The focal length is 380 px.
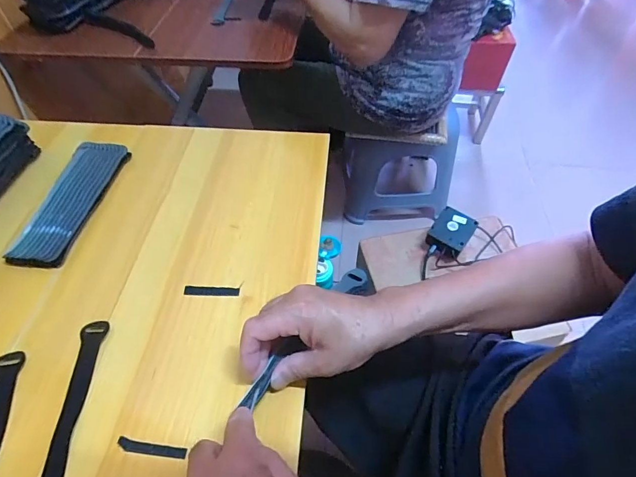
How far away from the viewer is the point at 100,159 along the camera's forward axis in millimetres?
524

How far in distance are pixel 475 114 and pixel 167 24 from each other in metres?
1.06

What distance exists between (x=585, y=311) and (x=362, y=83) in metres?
0.56

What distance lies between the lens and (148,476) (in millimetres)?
320

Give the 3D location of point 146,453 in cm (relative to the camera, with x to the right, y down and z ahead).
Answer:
(-14.8, 18.5, 33.0)

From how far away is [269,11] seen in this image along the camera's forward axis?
0.77 m

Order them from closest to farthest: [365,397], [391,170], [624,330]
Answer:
1. [624,330]
2. [365,397]
3. [391,170]

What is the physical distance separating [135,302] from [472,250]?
0.63 meters

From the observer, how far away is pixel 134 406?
351mm

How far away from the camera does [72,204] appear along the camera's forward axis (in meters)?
0.48

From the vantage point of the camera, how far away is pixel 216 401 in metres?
0.35

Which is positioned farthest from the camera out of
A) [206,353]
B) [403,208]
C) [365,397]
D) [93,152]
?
[403,208]

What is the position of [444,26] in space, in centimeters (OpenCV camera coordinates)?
(22.0, -36.8, 65.0)

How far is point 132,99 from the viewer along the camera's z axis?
2.744ft

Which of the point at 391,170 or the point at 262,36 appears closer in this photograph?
the point at 262,36

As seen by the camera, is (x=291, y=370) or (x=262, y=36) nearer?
(x=291, y=370)

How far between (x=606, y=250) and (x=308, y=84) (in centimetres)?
59.6

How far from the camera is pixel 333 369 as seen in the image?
32.8 centimetres

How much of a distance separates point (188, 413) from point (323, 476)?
49.3 cm

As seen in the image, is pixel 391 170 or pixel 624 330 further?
pixel 391 170

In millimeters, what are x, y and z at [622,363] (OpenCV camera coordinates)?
(186, 76, 234)

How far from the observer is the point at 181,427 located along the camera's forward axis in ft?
1.12

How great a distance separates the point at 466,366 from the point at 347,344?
19.3 cm
